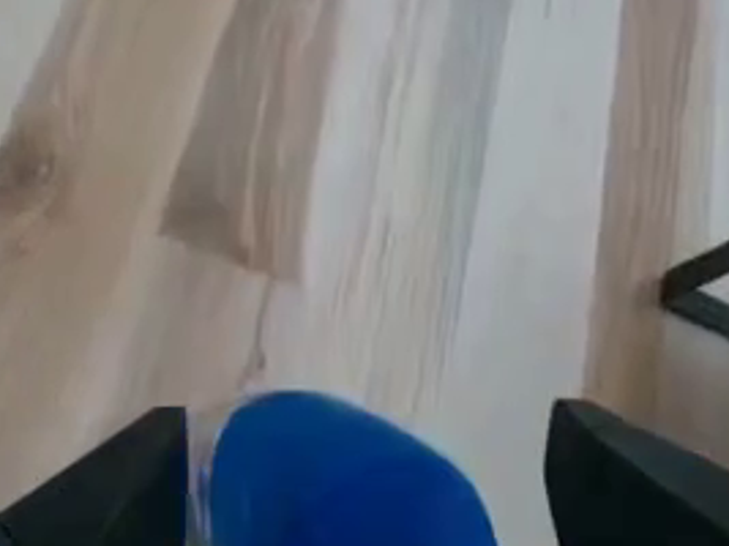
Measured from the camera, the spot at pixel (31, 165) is 21.5 cm away.
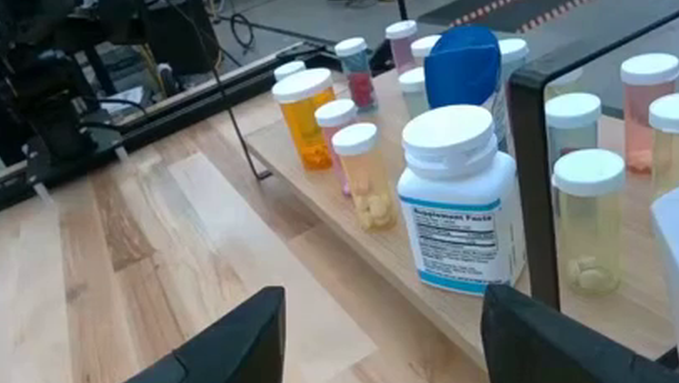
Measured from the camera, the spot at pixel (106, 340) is 38.5 cm away.
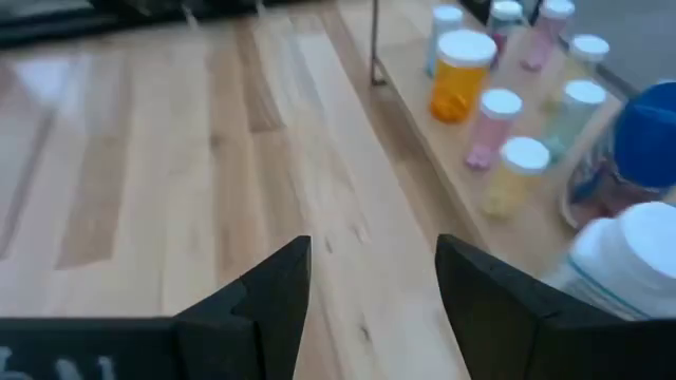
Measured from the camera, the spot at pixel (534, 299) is 6.4 cm away.
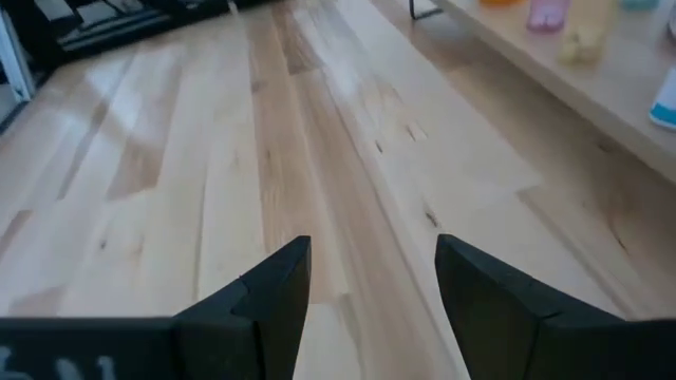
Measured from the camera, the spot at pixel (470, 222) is 19.6 cm away.
